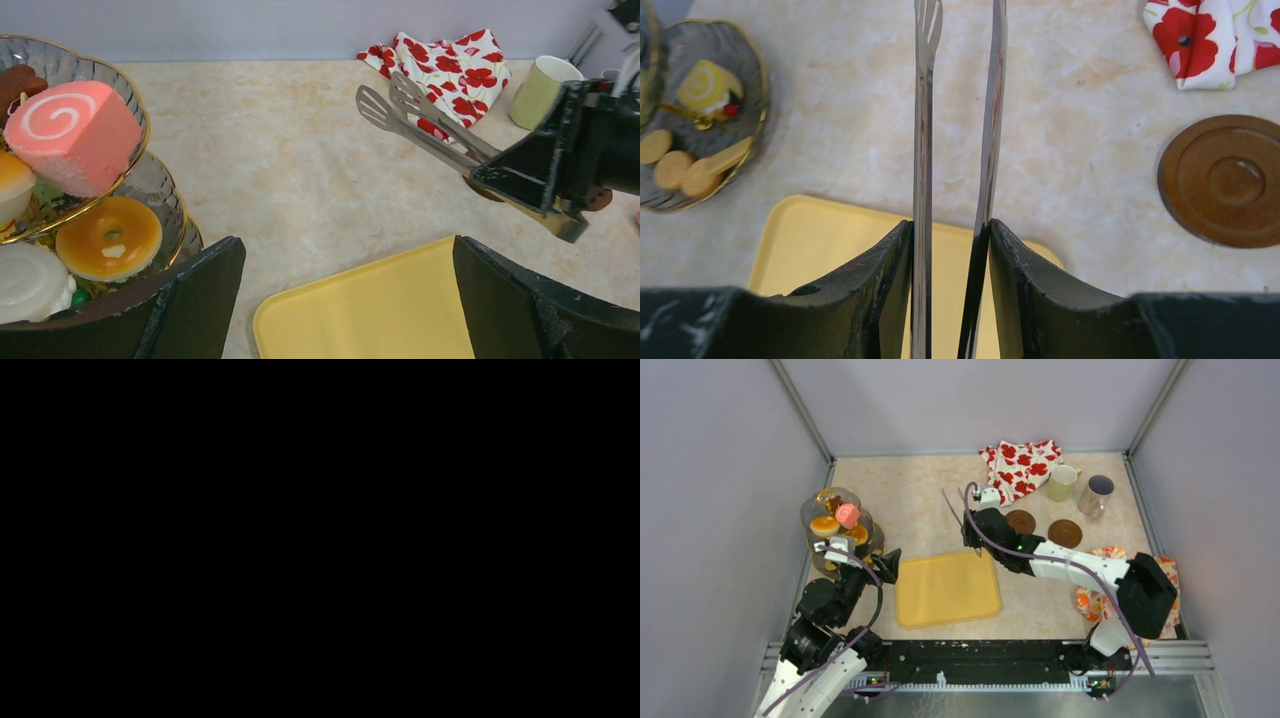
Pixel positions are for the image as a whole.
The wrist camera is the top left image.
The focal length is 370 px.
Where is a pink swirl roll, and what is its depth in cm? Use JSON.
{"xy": [74, 134], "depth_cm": 18.1}
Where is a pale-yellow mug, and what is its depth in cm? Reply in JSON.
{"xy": [537, 91], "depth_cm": 62.7}
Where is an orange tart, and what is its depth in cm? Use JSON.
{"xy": [109, 239], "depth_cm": 27.6}
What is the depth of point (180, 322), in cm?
9.2
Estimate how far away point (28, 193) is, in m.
0.175
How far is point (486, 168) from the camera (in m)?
0.330
